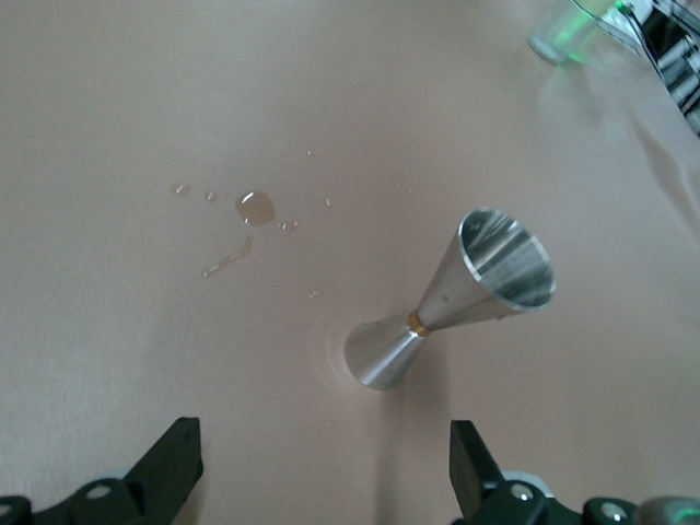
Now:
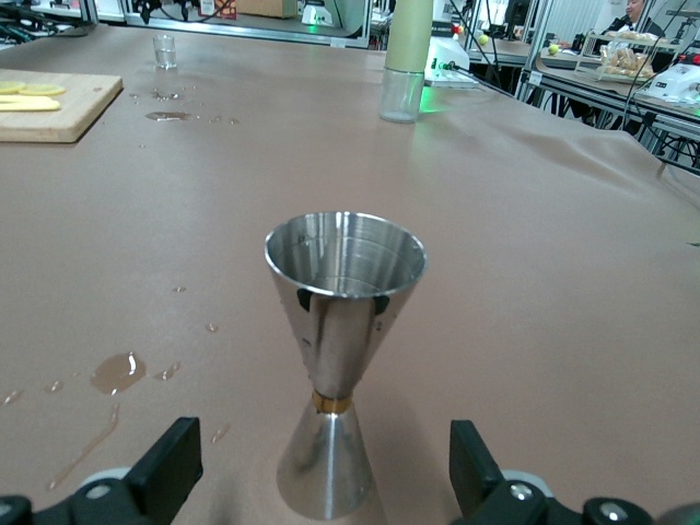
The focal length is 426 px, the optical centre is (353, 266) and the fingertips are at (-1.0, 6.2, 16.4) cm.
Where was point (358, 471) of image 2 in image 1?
[401, 370]
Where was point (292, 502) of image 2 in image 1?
[349, 363]
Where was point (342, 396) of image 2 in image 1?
[430, 328]
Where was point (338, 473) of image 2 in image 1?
[391, 365]
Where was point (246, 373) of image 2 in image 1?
[343, 255]
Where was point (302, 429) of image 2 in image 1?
[389, 329]
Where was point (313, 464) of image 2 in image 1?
[378, 351]
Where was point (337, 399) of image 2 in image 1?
[425, 328]
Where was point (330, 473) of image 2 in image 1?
[386, 362]
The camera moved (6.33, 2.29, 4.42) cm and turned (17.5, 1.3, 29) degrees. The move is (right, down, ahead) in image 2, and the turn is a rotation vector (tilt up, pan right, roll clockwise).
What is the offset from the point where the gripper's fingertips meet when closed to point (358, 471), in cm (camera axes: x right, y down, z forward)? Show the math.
Same point in image 1: (401, 370)
Lens distortion: small
With the camera's turn undone = (401, 370) rotated by (-17.5, -1.3, -29) degrees = (481, 476)
Parallax in x = 481 - 358 = 123 px
Pixels from centre = 481 - 353 = 128 px
Depth = (focal length * move right - pixels from centre * move ahead) / parallax = (426 * 6.33 - 128 * 4.42) / 123 = (2696.58 - 565.76) / 123 = 2130.82 / 123 = 17.3 cm
Right of the camera = (x - centre x) * depth / focal length = (358 - 353) * 17.3 / 426 = 0.2 cm
Down from the camera = (y - centre y) * depth / focal length = (471 - 266) * 17.3 / 426 = 8.3 cm
Offset = (right, down, depth) - fingertips = (0.2, 8.3, 17.3) - (-1.0, 6.2, 16.4) = (1.2, 2.1, 0.9) cm
Would the fingertips close on that exact spot? no
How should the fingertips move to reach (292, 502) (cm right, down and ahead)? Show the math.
Same point in image 1: (349, 363)
Lens distortion: small
With the camera's turn undone = (349, 363) rotated by (-17.5, -1.3, -29) degrees = (427, 499)
Parallax in x = 427 - 292 = 135 px
Pixels from centre = 427 - 353 = 74 px
Depth = (focal length * move right - pixels from centre * move ahead) / parallax = (426 * 6.33 - 74 * 4.42) / 135 = (2696.58 - 327.08) / 135 = 2369.5 / 135 = 17.6 cm
Right of the camera ≈ -2.6 cm
Down from the camera ≈ 9.9 cm
Offset = (right, down, depth) - fingertips = (-2.6, 9.9, 17.6) - (-1.0, 6.2, 16.4) = (-1.6, 3.7, 1.2) cm
Would the fingertips close on that exact spot? no
